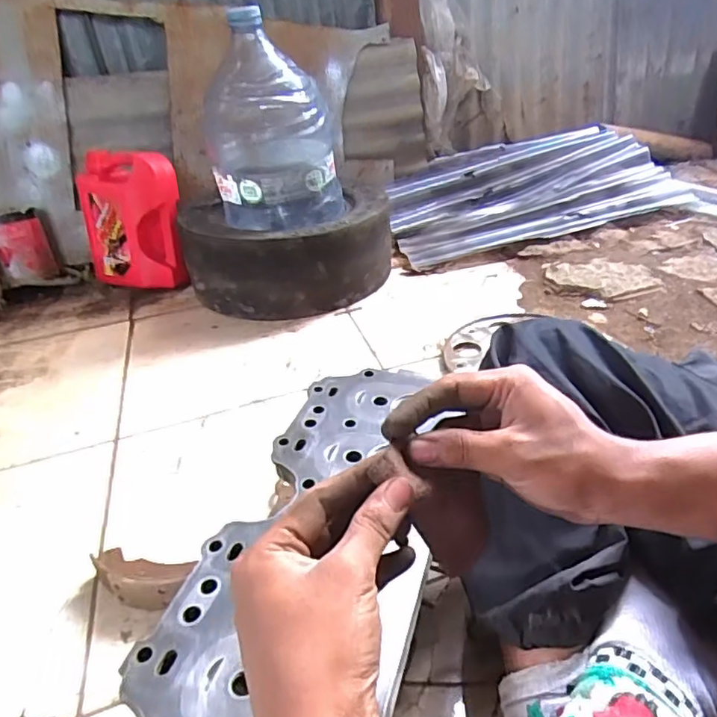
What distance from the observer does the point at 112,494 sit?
2.624ft

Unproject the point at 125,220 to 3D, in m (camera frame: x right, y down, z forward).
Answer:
(-0.470, -0.288, 1.225)

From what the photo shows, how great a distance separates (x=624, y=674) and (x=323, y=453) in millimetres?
307

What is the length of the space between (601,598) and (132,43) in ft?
4.663

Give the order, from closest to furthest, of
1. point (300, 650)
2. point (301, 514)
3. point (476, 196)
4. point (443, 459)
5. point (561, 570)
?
point (300, 650) < point (301, 514) < point (443, 459) < point (561, 570) < point (476, 196)

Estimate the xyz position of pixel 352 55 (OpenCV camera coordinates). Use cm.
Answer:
(-1.1, -75.4, 137.5)

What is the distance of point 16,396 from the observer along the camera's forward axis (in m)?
1.006

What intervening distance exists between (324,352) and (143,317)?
1.385 feet

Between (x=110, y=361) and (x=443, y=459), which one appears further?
(x=110, y=361)

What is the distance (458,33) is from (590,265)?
81.1cm

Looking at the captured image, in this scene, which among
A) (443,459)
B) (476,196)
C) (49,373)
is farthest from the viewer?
(476,196)

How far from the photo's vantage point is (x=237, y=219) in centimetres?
125.8

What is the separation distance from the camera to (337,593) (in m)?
0.266

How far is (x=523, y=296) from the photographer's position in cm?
115.9

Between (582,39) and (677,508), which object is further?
(582,39)

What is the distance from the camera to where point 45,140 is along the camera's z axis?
51.42 inches

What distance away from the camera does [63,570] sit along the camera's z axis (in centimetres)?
69.3

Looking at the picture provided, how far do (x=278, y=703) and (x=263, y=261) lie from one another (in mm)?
900

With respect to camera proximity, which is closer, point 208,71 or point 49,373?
point 49,373

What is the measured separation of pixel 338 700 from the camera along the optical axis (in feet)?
0.795

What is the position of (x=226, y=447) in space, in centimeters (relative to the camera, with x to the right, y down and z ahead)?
(-17.9, 12.1, 85.2)

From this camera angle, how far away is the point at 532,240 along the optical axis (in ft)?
4.395

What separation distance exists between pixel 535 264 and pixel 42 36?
3.780ft
